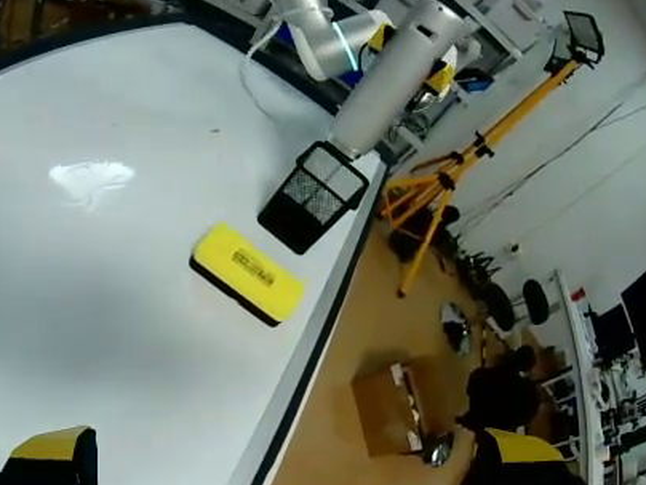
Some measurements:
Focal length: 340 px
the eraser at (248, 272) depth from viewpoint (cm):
30.9
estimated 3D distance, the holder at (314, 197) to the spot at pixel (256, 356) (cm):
17.0
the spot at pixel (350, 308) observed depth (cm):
155.7
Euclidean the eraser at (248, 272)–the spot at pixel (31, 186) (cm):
24.4
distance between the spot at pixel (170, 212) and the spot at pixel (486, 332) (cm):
254.6
